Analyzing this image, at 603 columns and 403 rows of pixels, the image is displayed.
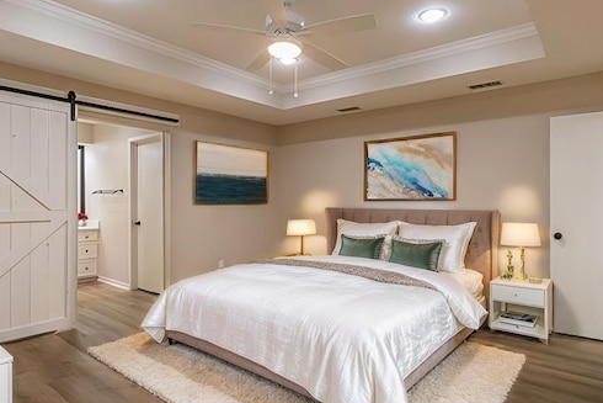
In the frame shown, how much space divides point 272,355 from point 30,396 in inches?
63.6

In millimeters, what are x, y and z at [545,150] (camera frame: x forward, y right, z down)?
(3955, 2463, -508)

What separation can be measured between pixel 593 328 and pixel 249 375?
3144 mm

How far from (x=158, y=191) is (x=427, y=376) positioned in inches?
156

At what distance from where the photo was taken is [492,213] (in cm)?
419

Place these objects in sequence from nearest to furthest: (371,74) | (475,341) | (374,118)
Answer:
(475,341) → (371,74) → (374,118)

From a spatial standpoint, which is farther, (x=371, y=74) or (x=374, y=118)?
(x=374, y=118)

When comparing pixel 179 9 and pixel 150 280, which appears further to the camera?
pixel 150 280

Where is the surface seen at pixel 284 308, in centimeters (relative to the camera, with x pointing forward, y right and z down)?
(253, -11, 70)

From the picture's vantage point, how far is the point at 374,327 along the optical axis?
7.11ft

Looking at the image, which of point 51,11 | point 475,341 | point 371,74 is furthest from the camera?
point 371,74

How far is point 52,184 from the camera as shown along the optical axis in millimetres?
3700

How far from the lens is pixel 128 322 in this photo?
405 cm

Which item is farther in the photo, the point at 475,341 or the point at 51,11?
the point at 475,341

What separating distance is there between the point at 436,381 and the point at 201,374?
1.68 m

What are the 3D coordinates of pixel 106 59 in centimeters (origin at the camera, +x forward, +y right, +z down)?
(336, -170, -123)

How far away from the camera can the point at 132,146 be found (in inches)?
222

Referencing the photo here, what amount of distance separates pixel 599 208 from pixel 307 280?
274cm

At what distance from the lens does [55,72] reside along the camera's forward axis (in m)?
3.67

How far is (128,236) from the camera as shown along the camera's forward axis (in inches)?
221

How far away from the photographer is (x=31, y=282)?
11.8ft

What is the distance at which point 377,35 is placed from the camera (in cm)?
349

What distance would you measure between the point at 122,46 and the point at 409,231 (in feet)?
11.3
